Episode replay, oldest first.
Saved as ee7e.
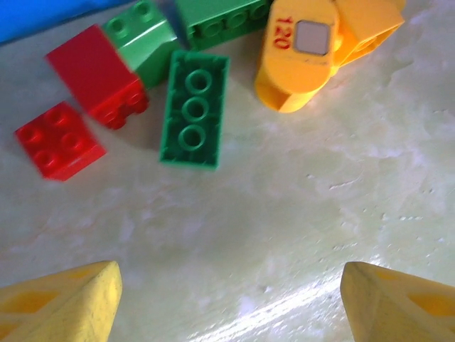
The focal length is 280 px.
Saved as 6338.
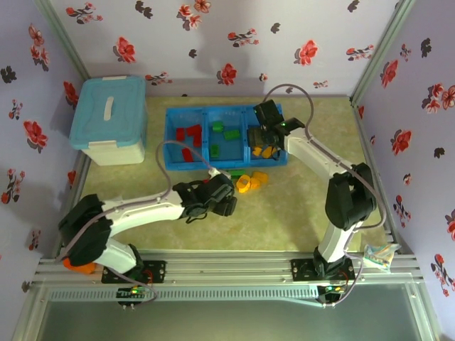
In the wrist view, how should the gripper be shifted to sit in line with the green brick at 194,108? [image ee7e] 2 cm to the left, 3 cm up.
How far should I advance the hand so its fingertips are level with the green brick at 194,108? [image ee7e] 9 cm.
